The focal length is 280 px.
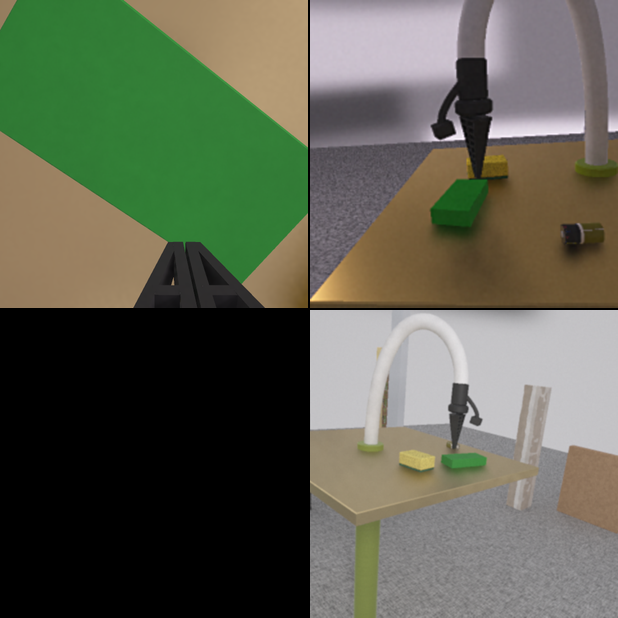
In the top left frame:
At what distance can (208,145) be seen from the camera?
108 millimetres

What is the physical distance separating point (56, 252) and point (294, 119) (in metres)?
0.14

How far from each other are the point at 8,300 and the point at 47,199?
0.221 feet

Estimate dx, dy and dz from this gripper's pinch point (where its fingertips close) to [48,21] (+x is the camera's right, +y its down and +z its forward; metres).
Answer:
(-0.048, -0.081, 0.000)

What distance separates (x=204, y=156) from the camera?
109 millimetres

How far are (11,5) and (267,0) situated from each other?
4.43 inches

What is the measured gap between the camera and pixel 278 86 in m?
0.13

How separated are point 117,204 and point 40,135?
41 millimetres

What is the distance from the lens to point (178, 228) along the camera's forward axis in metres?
0.12

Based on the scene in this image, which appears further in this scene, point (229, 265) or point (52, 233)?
point (52, 233)

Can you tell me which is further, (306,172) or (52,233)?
(52,233)

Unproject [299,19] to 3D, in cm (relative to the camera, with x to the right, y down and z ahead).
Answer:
(6.5, -6.0, 12.3)

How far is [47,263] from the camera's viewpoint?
0.15 metres

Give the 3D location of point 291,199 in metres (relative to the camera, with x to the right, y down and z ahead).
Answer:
(0.057, 0.019, 0.114)

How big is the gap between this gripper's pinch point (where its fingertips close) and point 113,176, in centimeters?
4.0

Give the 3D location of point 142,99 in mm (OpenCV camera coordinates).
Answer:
(-4, -20, 104)

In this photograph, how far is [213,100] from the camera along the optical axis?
104mm

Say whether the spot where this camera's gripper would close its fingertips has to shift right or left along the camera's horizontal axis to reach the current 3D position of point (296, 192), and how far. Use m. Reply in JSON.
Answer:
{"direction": "right", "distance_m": 0.048}

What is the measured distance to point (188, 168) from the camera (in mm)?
110

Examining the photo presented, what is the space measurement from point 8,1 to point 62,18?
44 millimetres

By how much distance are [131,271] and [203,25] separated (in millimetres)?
131

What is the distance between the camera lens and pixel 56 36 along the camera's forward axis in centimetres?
9.8

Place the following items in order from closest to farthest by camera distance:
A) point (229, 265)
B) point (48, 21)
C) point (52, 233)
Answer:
point (48, 21), point (229, 265), point (52, 233)

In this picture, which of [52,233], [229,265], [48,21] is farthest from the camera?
[52,233]

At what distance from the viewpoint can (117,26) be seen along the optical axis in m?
0.10

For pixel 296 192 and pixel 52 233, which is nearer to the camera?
pixel 296 192
